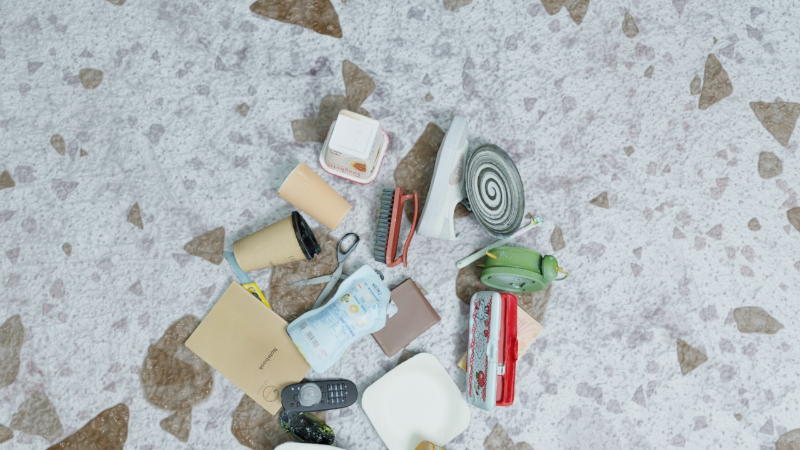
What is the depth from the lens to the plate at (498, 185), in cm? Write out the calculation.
Edge pixels: (486, 143), (503, 237)
Real size across the view: about 17.7 cm
Size in the image = sqrt((503 - 486)^2 + (237 - 143)^2) = 96 px
Focal length: about 570 px
Depth = focal length * real size / size in the image = 570 * 17.7 / 96 = 105.1 cm
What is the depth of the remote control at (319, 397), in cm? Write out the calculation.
Edge pixels: (281, 400), (357, 392)
Real size across the view: about 13.7 cm
Size in the image = sqrt((357 - 281)^2 + (400 - 392)^2) = 76 px
Depth = focal length * real size / size in the image = 570 * 13.7 / 76 = 102.8 cm
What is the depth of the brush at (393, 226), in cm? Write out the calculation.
Edge pixels: (400, 188), (388, 267)
Real size across the view: about 14.7 cm
Size in the image = sqrt((400 - 388)^2 + (267 - 188)^2) = 80 px
Depth = focal length * real size / size in the image = 570 * 14.7 / 80 = 104.7 cm
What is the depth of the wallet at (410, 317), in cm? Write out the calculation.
Edge pixels: (372, 337), (425, 297)
Real size across the view: about 12.2 cm
Size in the image = sqrt((425 - 372)^2 + (337 - 297)^2) = 66 px
Depth = focal length * real size / size in the image = 570 * 12.2 / 66 = 105.4 cm
